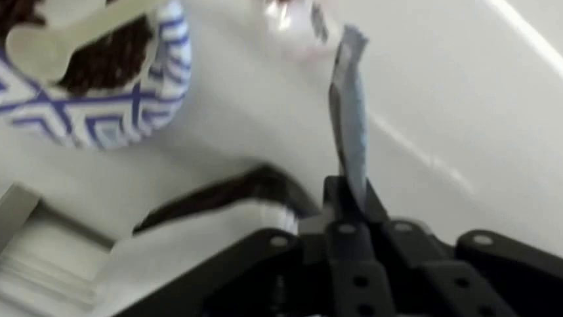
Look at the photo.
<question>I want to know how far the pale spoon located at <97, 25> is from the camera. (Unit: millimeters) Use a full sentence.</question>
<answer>In camera coordinates, the pale spoon located at <97, 25> has a depth of 233 millimeters.</answer>
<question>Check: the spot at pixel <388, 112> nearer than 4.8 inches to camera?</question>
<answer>no</answer>
